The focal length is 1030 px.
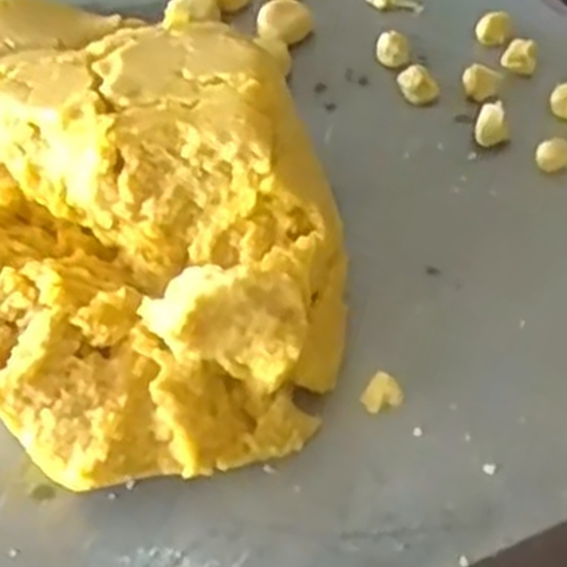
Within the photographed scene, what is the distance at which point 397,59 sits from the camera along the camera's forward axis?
70.9 cm

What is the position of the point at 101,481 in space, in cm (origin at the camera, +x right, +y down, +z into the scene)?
(-8.5, 9.3, 47.9)

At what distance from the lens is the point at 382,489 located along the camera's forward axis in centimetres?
50.2

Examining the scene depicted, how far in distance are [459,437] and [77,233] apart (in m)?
0.231

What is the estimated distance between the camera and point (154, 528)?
1.615ft

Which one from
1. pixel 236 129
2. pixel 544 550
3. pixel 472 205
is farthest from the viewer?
pixel 472 205

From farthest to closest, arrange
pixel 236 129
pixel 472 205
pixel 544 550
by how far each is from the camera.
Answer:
pixel 472 205
pixel 236 129
pixel 544 550

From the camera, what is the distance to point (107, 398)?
1.618 feet

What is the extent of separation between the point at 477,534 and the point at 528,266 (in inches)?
7.02

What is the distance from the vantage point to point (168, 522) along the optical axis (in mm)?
494

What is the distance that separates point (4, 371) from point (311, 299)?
154 mm

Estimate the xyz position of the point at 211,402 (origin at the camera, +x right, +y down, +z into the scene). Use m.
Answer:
(-0.035, 0.058, 0.502)

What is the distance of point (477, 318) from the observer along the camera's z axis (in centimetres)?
57.0

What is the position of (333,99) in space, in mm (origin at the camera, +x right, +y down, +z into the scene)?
(33, -123, 696)

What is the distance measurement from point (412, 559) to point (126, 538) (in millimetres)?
135

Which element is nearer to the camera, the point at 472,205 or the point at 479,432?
the point at 479,432

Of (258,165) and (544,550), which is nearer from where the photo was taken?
(544,550)

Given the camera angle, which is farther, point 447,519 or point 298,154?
point 298,154

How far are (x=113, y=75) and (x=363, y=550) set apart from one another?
276mm

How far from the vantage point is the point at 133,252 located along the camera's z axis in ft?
1.800

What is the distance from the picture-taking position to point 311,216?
0.543 m

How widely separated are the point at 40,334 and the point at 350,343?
0.163m

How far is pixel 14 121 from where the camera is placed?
54.8cm
